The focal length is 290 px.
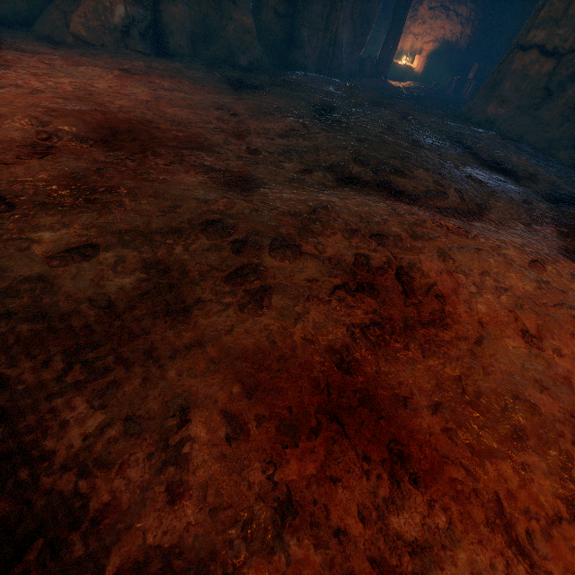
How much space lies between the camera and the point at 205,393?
1.07 metres

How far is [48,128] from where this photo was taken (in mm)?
2441

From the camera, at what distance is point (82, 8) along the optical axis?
215 inches

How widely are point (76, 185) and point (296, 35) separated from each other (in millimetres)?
9827

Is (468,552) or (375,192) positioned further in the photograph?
(375,192)

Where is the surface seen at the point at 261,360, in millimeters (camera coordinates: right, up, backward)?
(-110, -314, -1232)

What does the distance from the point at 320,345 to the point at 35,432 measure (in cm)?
106

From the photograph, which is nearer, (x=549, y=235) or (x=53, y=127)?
(x=53, y=127)

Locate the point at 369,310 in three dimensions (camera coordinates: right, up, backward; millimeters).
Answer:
(441, -123, -1541)

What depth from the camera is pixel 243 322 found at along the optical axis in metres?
1.32

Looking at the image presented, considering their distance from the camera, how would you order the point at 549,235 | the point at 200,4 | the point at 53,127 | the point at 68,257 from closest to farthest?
1. the point at 68,257
2. the point at 53,127
3. the point at 549,235
4. the point at 200,4

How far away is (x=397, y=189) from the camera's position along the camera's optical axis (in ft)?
9.91

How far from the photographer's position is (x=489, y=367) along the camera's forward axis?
1452mm

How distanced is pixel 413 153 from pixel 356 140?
803 millimetres

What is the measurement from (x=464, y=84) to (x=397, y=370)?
17.5 m

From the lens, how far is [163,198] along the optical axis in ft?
6.23

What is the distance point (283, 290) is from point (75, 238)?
44.5 inches

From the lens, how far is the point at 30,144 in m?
2.25

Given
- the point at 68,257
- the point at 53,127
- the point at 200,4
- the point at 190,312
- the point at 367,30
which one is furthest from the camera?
the point at 367,30

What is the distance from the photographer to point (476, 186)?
3.66 metres

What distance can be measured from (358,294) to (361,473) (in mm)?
865

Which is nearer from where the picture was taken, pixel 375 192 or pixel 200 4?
pixel 375 192

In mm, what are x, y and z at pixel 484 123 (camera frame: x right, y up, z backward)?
(5053, 4202, -7367)
